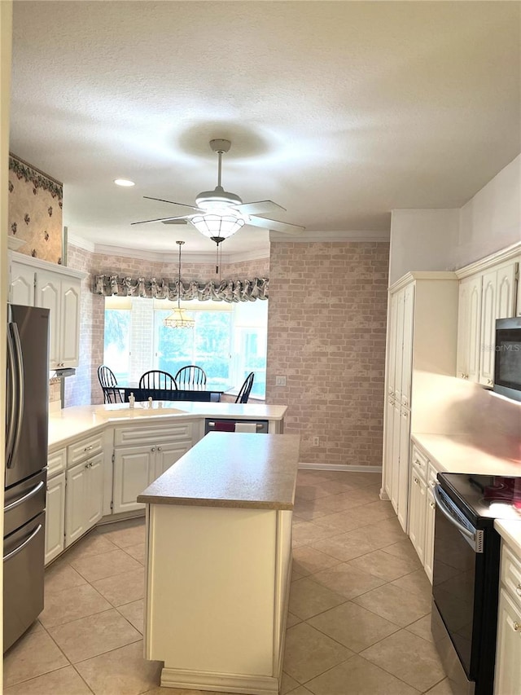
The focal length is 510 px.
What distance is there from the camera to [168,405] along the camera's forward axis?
4.82 m

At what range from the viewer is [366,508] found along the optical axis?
4680mm

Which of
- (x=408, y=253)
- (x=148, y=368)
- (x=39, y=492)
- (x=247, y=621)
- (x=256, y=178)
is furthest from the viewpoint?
(x=148, y=368)

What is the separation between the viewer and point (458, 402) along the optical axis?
3832 millimetres

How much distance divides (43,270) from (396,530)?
11.0 ft

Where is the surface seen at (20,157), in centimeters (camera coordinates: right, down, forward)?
(-171, -135, 366)

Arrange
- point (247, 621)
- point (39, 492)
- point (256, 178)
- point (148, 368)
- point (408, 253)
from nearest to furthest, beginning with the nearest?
point (247, 621) → point (39, 492) → point (256, 178) → point (408, 253) → point (148, 368)

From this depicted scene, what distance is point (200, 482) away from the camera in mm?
2352

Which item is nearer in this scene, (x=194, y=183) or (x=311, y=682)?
(x=311, y=682)

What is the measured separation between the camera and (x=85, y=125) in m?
3.06

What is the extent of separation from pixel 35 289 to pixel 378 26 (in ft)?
8.62

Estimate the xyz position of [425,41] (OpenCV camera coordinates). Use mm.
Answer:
(680, -1262, 2119)

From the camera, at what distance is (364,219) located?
17.5ft

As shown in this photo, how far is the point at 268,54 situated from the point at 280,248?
386 centimetres

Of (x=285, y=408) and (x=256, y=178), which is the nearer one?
(x=256, y=178)

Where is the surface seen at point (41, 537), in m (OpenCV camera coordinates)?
(-1.13, 0.98, 2.67)

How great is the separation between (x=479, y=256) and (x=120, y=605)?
11.4 ft

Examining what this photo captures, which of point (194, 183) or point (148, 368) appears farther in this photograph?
point (148, 368)

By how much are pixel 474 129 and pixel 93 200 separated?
3.42 metres

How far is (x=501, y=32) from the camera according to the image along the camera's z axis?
205 cm

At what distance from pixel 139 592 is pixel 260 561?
1.29 metres

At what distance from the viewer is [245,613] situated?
217cm

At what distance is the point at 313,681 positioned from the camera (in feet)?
7.49
